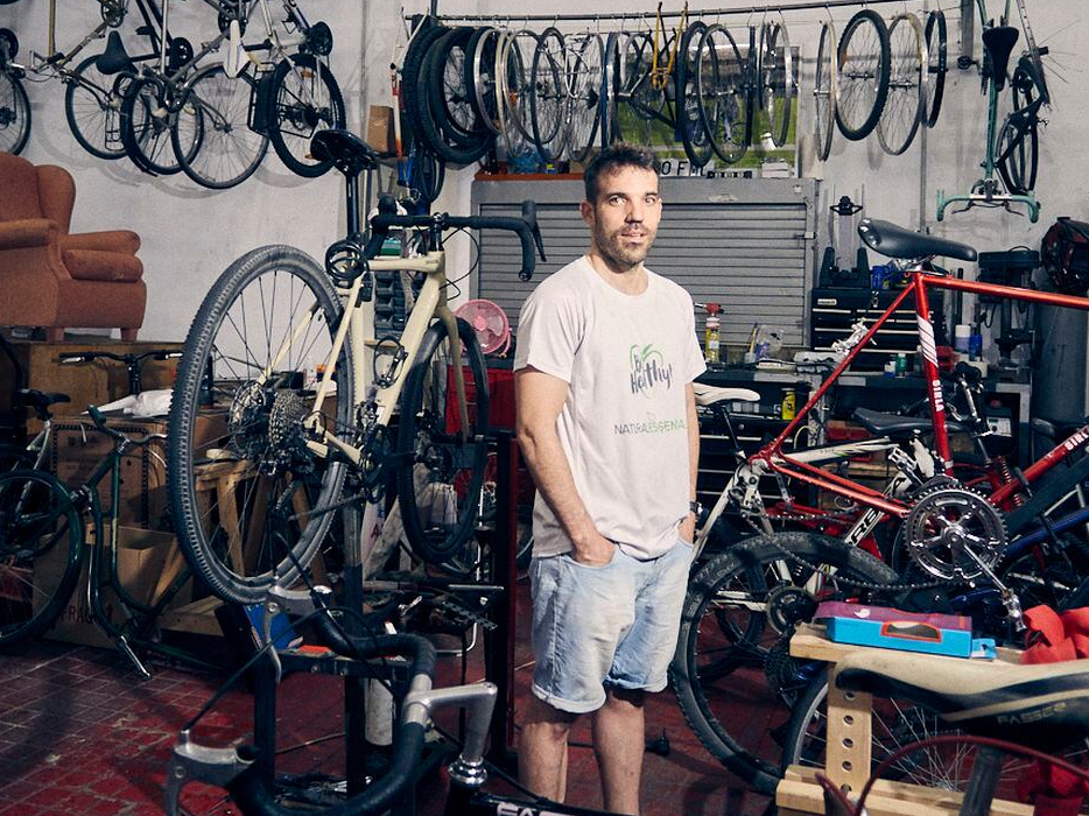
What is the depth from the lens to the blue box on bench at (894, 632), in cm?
204.7
